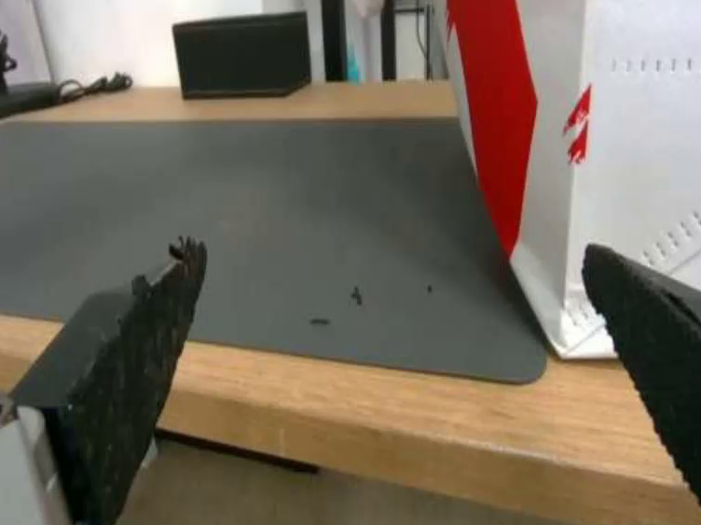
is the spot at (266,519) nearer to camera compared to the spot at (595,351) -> no
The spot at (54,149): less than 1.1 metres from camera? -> yes
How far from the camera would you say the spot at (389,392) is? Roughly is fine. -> about 0.23 metres
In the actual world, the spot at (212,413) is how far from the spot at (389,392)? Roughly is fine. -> about 0.09 metres
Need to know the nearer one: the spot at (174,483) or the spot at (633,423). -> the spot at (633,423)
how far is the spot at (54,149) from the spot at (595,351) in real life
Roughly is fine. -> about 0.66 metres
